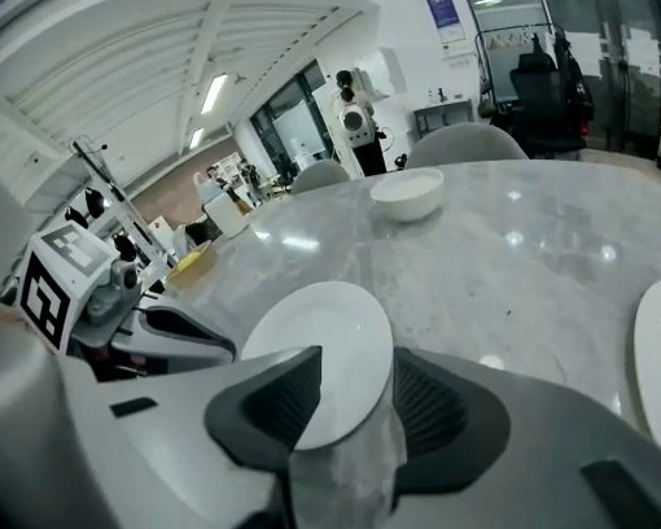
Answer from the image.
(1) how far apart the spot at pixel (381, 296) and the central plate seen at (319, 332)
Report lengths in mm. Just the number.
Solution: 70
(2) Need the farther of the spot at pixel (281, 248) and the spot at pixel (484, 361) from the camera.
Solution: spot at pixel (281, 248)
(3) Is the central plate seen at (319, 332) less than 430 millimeters out from the lens? Yes or no?
Solution: yes
